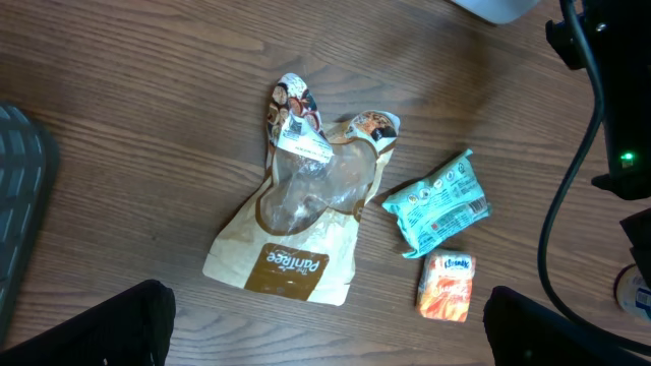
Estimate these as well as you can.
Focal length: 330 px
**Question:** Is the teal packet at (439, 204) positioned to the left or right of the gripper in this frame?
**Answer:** right

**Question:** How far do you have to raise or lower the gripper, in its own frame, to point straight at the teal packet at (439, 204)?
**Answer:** down 10.2 centimeters

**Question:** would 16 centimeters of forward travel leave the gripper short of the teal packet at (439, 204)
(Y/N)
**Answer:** Y

